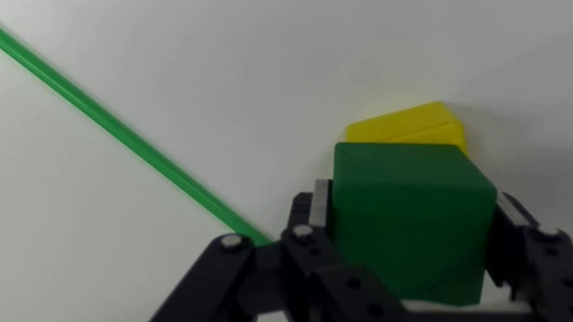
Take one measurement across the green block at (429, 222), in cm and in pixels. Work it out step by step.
True span: about 5.1 cm
Endpoints: (334, 216), (488, 227)
Apparent span = sqrt((488 - 334)^2 + (227 - 216)^2) = 154 px
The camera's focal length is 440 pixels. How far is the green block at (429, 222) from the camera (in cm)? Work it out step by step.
Distance from the camera = focal length * true span / apparent span = 440 * 5.1 / 154 = 14.6 cm
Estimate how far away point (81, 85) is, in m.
0.24
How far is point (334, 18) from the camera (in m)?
0.21
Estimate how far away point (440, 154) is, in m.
0.18
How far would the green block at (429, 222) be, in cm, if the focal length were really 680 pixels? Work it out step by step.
Distance from the camera = focal length * true span / apparent span = 680 * 5.1 / 154 = 22.5 cm
